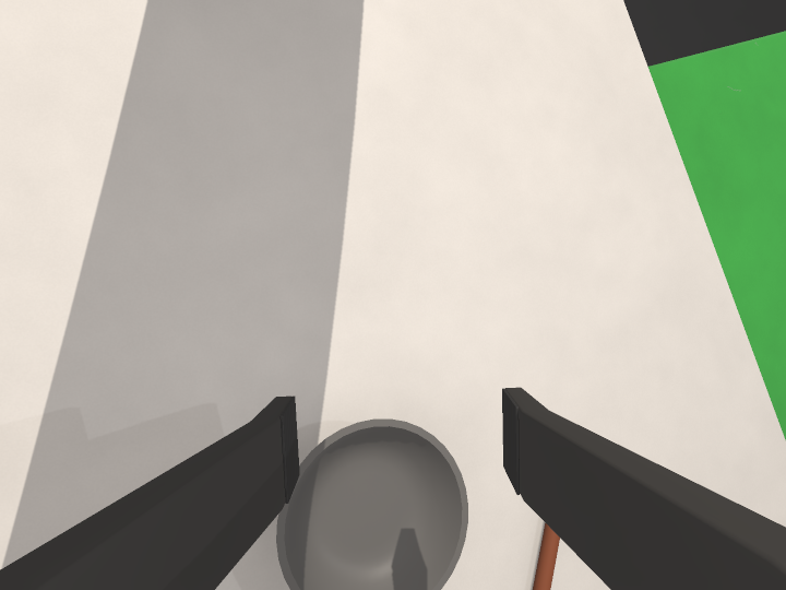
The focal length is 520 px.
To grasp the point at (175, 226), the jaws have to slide left.
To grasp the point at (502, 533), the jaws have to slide right.
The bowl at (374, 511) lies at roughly 22.3 cm from the camera.
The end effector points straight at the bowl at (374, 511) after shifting 1.0 cm to the left and 6.1 cm down.
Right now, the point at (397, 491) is 9.1 cm from the gripper tips.
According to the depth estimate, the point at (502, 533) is 24.8 cm from the camera.
